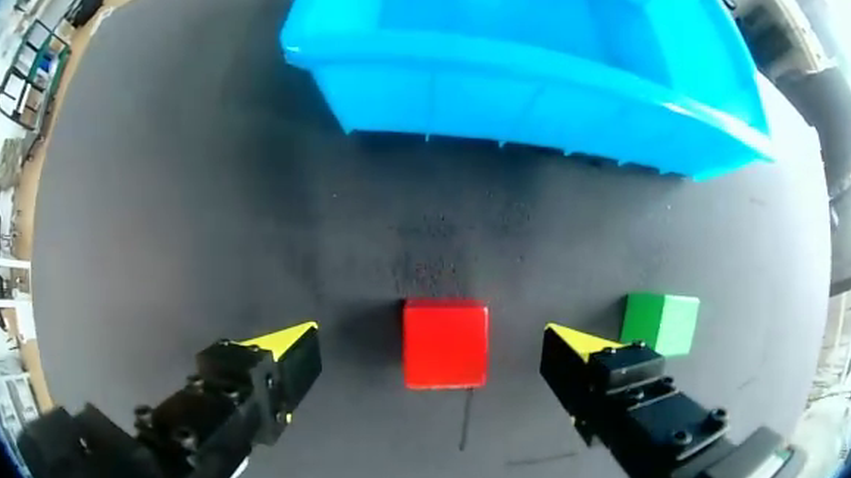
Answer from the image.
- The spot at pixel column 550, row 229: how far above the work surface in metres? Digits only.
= 0.000
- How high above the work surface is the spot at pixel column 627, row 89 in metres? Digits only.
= 0.068
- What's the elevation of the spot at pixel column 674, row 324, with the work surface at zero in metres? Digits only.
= 0.028
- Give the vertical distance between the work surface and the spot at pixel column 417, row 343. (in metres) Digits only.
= 0.028
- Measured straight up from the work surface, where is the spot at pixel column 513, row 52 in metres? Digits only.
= 0.069
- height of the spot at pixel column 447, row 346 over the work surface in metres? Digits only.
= 0.028
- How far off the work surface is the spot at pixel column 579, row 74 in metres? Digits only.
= 0.067
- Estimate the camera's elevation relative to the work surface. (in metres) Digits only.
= 0.130
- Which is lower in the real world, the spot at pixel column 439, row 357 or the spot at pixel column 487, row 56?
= spot at pixel column 439, row 357
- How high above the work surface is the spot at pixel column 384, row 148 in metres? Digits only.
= 0.000
